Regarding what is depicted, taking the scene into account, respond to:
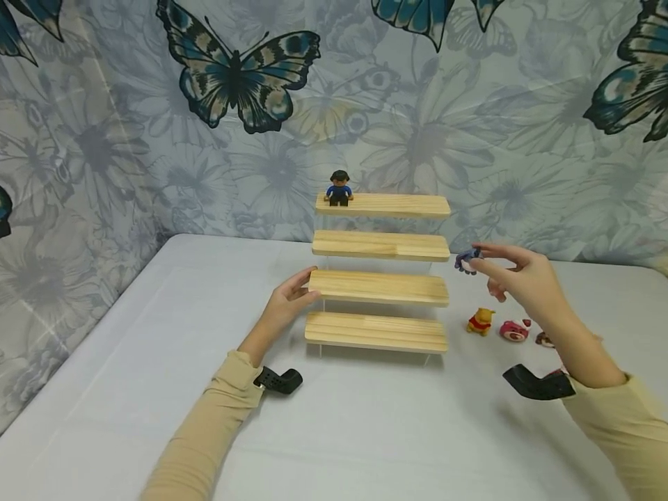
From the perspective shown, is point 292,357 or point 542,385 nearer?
point 542,385

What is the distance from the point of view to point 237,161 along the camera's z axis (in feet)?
1.955

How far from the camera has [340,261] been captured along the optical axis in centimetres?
65.5

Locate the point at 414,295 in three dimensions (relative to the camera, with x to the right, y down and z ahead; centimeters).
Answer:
(11.2, 7.0, 46.9)

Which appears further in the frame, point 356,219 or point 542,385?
point 356,219

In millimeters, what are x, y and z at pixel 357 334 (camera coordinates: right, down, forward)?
(33, 133, 469)

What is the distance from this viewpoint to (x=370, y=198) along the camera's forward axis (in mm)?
511

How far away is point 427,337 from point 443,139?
0.347 m

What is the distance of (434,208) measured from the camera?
1.631ft

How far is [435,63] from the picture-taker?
0.450 m

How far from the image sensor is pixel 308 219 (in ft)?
2.287

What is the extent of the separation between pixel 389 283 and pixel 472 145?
283mm

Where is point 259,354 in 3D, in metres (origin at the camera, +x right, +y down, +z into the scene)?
(-0.100, 0.156, 0.433)

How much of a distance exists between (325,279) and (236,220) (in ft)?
1.012

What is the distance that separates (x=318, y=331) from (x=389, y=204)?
0.233 metres

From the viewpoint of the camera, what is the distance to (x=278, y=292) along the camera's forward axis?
0.485 m

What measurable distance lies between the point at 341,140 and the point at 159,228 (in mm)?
478

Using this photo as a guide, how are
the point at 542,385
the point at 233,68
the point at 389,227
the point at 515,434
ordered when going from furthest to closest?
the point at 389,227 → the point at 233,68 → the point at 515,434 → the point at 542,385

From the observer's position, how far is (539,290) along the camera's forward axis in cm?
37.0

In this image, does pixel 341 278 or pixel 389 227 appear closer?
pixel 341 278

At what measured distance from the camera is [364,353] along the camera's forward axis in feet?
1.636

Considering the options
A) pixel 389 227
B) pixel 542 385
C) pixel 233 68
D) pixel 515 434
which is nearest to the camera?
pixel 542 385

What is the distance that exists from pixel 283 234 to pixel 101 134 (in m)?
0.392
